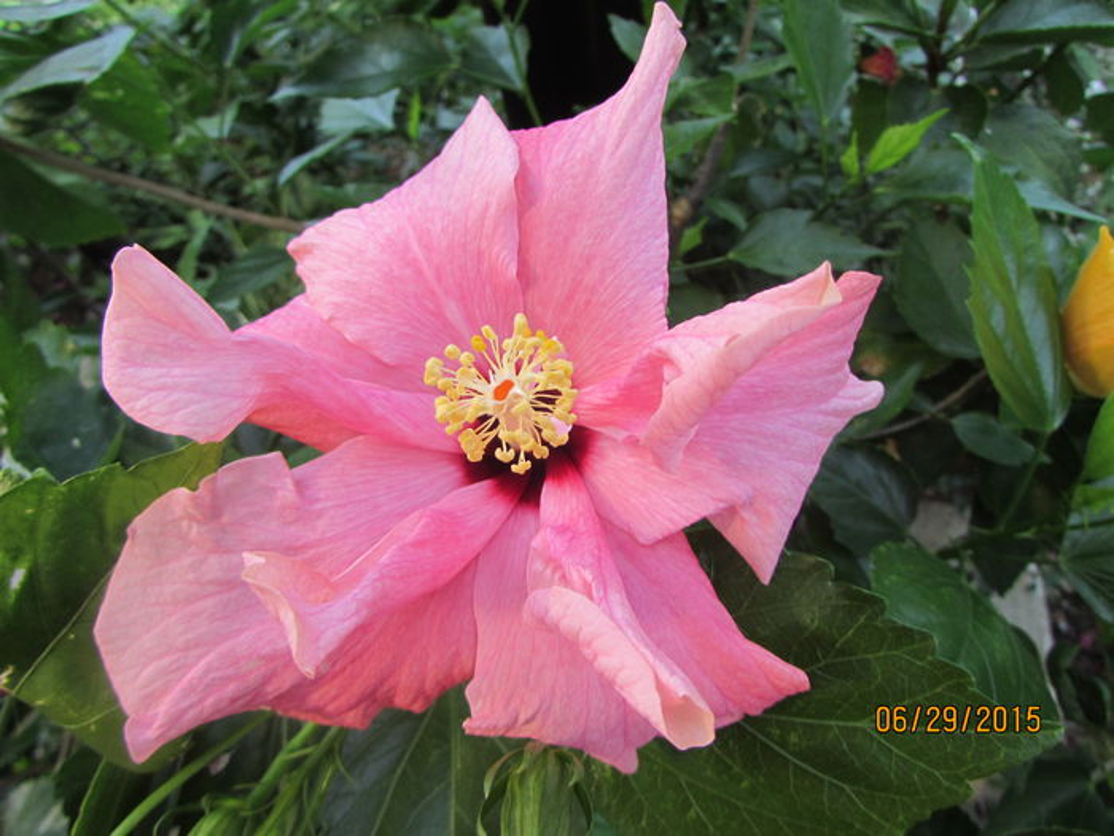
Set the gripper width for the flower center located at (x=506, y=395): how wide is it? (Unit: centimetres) The flower center located at (x=506, y=395): about 2.9 centimetres.
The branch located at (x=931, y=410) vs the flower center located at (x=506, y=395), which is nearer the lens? The flower center is closest.
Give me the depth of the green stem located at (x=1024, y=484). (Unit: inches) Roughly 9.9 inches.
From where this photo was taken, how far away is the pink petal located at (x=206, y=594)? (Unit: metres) About 0.177 metres.
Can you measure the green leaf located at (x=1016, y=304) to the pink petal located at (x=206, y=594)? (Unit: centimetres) My estimate is 17.6 centimetres.
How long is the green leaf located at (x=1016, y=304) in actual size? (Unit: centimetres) It measures roughly 6.1 centimetres.
